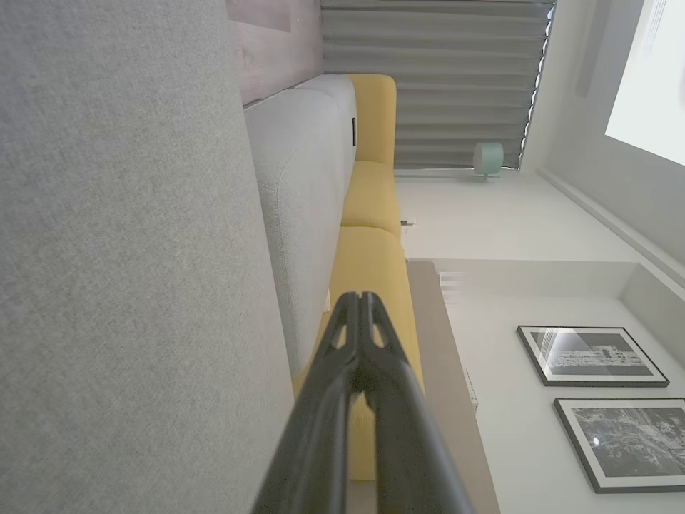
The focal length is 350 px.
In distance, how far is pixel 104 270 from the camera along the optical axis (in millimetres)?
165

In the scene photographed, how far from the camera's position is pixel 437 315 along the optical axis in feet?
5.536

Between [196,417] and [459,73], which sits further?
[459,73]

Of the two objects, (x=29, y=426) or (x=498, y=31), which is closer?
(x=29, y=426)

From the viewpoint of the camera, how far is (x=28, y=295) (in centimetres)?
13.0

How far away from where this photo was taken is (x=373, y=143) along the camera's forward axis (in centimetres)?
286.6

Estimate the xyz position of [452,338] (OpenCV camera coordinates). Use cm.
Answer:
(49.3, 36.8, 153.4)

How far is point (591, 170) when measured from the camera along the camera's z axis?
116.35 inches

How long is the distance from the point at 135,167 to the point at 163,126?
4.0cm

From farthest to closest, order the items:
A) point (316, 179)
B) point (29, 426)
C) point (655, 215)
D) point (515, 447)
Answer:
1. point (655, 215)
2. point (515, 447)
3. point (316, 179)
4. point (29, 426)

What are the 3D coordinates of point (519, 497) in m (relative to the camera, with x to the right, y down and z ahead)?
(0.646, 0.881, 1.185)

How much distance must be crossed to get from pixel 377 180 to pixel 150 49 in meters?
2.315

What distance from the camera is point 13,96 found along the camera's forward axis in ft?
0.408

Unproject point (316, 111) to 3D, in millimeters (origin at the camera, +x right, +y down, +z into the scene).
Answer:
(-85, -479, 1168)

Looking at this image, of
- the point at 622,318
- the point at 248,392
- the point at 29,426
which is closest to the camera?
the point at 29,426

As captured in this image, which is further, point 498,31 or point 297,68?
point 498,31

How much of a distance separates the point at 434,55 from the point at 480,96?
2.043 ft

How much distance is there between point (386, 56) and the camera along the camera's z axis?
134.59 inches

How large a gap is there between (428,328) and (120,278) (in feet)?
5.090

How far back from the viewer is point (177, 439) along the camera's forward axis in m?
0.219

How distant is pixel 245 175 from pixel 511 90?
394.5cm

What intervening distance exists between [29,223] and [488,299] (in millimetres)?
2385

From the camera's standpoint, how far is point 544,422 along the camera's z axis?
1.445m
